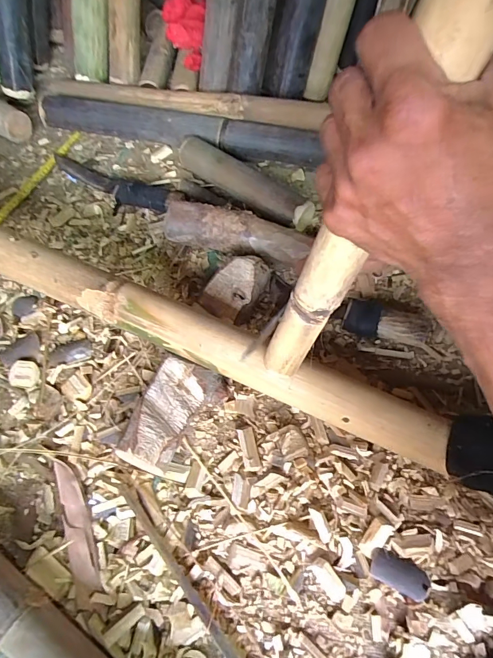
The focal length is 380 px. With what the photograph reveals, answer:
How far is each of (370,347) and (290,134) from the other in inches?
15.76

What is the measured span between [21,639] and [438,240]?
48.2 centimetres

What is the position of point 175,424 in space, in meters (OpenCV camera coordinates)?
(-0.088, 0.117, 0.446)

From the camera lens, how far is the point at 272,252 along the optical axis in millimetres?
591

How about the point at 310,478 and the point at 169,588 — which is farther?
the point at 310,478

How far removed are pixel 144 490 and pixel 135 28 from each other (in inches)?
32.69

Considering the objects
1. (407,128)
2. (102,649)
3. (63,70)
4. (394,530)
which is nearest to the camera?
(407,128)

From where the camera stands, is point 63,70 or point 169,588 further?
point 63,70

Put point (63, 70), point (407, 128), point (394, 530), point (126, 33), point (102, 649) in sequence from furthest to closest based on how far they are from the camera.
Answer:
point (63, 70), point (126, 33), point (394, 530), point (102, 649), point (407, 128)

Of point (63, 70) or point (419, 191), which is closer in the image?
point (419, 191)

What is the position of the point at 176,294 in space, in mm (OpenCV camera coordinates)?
(-113, -53, 591)

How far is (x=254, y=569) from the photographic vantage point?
411 mm

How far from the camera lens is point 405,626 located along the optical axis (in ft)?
1.283

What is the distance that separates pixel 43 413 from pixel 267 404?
0.309 m

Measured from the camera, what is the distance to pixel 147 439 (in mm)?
423

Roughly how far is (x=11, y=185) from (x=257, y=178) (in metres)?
0.468

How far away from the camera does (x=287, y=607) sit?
398 mm

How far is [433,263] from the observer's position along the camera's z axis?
0.224 meters

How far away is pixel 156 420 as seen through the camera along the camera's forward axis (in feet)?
1.447

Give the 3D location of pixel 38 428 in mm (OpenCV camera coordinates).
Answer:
(-283, 135, 481)

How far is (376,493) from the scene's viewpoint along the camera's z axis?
45.5cm

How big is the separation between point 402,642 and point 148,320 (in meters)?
0.446

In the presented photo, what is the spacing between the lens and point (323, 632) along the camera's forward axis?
0.388 meters
